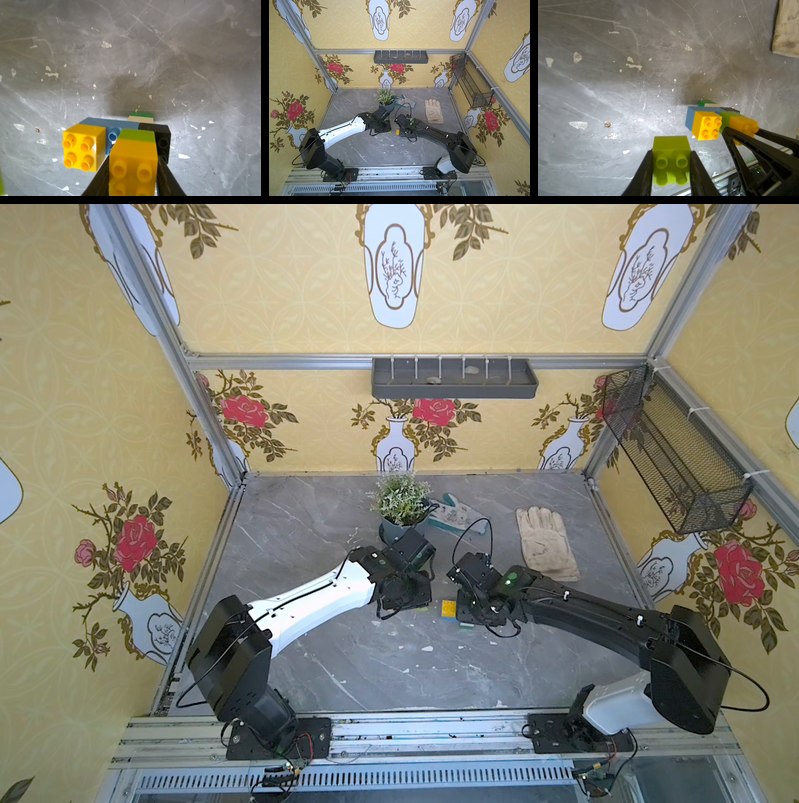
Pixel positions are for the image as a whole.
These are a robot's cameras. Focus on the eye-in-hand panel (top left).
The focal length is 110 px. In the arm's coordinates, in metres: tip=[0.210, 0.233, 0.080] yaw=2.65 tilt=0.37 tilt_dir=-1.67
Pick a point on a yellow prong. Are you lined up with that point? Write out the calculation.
Yellow prong: pixel (119, 169)
Where the gripper would land: (133, 160)
Gap right in the image ≈ -0.007 m
Gap up in the image ≈ 0.010 m (measured in the arm's xy plane; from this camera angle, the point appears below the landing spot)
Image right, in the arm's axes = (cos(yaw), sin(yaw)) = (cos(2.65), sin(2.65)) = (-0.882, 0.472)
Image up, in the arm's axes = (-sin(yaw), cos(yaw)) = (-0.472, -0.882)
Move = gap right × image right + gap up × image up = -0.007 × (-0.882, 0.472) + 0.010 × (-0.472, -0.882) = (0.001, -0.012) m
New position = tip + move = (0.210, 0.233) + (0.001, -0.012) = (0.211, 0.221) m
Distance to move = √(0.001² + (-0.012)²) = 0.012 m
Lined up (within 0.02 m)? 0.012 < 0.02, so yes
